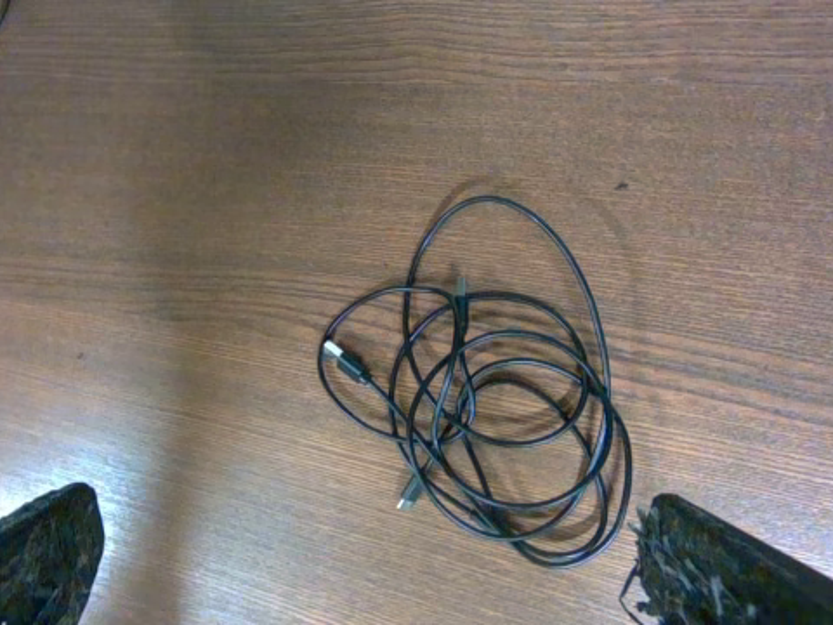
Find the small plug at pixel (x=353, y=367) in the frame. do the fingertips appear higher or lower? Lower
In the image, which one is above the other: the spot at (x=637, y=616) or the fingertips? The fingertips
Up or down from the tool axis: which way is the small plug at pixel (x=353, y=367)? Down
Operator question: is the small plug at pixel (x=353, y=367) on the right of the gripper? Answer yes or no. No
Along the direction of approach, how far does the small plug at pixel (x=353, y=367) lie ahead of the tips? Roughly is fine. Approx. 22 cm
